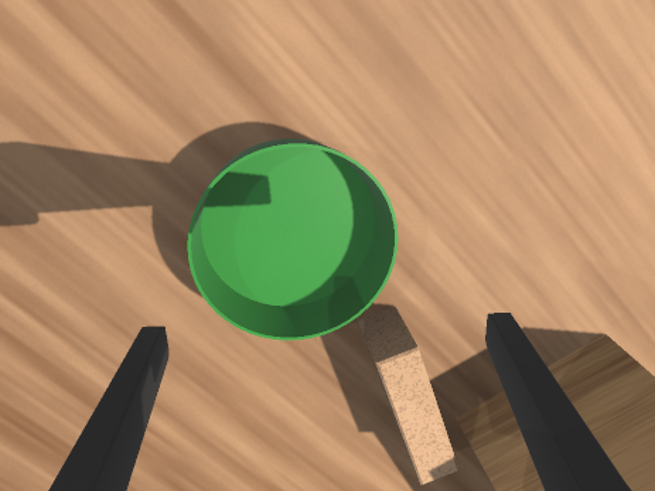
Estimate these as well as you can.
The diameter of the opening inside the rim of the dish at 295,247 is 6.2 centimeters.
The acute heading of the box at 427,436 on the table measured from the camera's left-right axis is 71°.
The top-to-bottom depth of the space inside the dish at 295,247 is 1.7 centimeters.
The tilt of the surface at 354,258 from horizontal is 1°.
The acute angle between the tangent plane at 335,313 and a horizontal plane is 83°.
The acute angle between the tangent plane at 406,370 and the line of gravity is 90°.
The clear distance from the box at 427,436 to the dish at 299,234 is 1.2 centimeters.
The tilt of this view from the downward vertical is 24°.
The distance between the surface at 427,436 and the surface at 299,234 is 8.1 centimeters.
